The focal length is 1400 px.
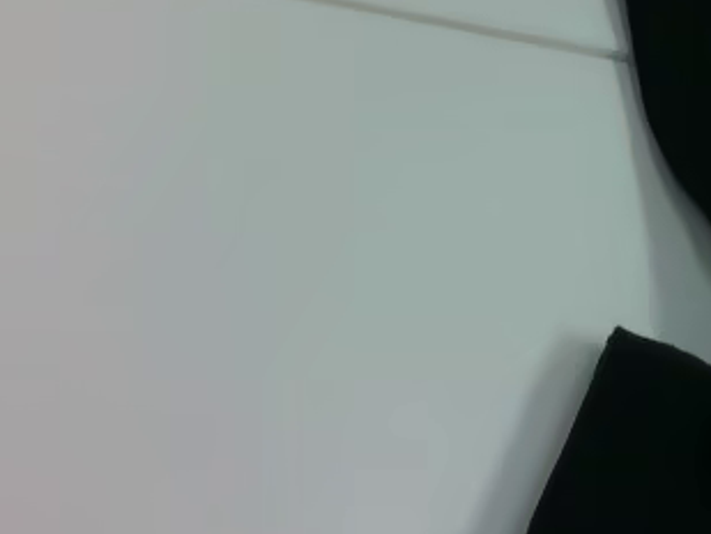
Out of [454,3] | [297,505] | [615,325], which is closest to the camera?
[297,505]

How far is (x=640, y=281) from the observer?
0.958 ft

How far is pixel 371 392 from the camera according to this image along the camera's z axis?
255 mm

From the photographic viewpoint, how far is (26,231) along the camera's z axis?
26.5 centimetres

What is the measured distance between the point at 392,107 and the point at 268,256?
0.059 m

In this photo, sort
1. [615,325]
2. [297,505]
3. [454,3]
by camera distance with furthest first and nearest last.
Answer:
[454,3], [615,325], [297,505]

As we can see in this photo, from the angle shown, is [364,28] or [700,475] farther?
[364,28]

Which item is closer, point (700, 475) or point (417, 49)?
point (700, 475)

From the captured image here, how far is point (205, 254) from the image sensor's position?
27.0cm

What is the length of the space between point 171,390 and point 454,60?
0.404ft

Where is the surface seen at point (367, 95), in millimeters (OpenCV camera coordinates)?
(2, -39, 315)

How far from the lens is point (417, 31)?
0.337m

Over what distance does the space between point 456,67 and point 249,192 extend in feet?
0.235

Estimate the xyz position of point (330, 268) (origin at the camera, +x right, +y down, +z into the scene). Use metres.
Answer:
(-0.005, 0.000, 0.275)

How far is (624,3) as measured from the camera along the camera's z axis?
36.3 centimetres

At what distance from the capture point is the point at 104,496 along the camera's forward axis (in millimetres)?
229

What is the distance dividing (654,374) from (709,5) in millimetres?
139

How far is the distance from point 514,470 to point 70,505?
0.076 m

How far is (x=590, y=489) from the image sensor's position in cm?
24.9

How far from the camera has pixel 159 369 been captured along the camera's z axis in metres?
0.249

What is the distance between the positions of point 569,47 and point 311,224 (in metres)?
0.101

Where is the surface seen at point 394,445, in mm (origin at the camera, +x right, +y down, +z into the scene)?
(7, 31, 248)
